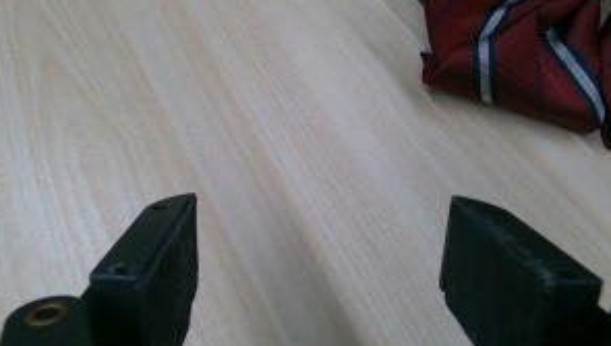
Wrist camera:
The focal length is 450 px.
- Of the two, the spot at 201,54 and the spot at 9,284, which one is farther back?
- the spot at 201,54
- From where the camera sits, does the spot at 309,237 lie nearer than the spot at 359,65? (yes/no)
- yes
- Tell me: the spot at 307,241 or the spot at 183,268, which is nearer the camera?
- the spot at 183,268
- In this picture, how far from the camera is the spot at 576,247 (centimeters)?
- 16.6 centimeters
